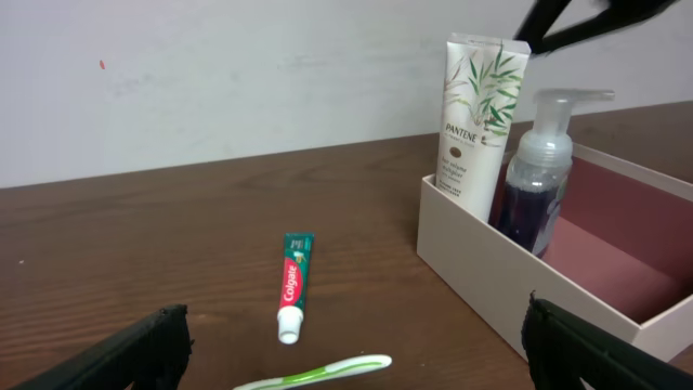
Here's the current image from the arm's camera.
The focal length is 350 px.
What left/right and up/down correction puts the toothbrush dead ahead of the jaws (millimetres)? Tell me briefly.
8 mm right and 154 mm down, roughly.
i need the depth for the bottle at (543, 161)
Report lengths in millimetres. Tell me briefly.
Maybe 299 mm.
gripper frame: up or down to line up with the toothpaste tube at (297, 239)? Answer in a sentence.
Move down.
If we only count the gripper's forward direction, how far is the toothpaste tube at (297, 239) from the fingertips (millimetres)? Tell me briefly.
254 mm in the pointing direction.
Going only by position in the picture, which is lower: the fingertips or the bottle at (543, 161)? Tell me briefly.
In the picture, the fingertips appear lower than the bottle at (543, 161).
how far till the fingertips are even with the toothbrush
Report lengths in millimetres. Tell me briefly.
107 mm in the pointing direction.
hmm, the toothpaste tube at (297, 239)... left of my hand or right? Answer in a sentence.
It's left for the toothpaste tube at (297, 239).
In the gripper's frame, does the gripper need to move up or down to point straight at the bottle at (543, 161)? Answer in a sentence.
Move the gripper down.
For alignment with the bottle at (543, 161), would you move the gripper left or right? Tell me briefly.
Looks like right.
